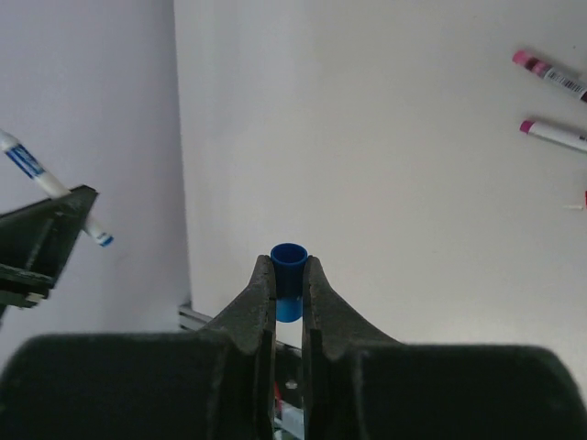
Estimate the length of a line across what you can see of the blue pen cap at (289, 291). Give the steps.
Physical size ≈ 3.3 cm
Edge pixels: (289, 243), (289, 322)
Apparent size = 322 - 243 = 79 px
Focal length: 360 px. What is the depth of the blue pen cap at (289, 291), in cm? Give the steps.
Depth = focal length · physical size / apparent size = 360 · 3.3 / 79 = 15.0 cm
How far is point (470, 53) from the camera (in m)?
0.304
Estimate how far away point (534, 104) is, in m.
0.271
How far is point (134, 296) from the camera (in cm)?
73.9
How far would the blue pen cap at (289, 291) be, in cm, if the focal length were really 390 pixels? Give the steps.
Depth = focal length · physical size / apparent size = 390 · 3.3 / 79 = 16.3 cm
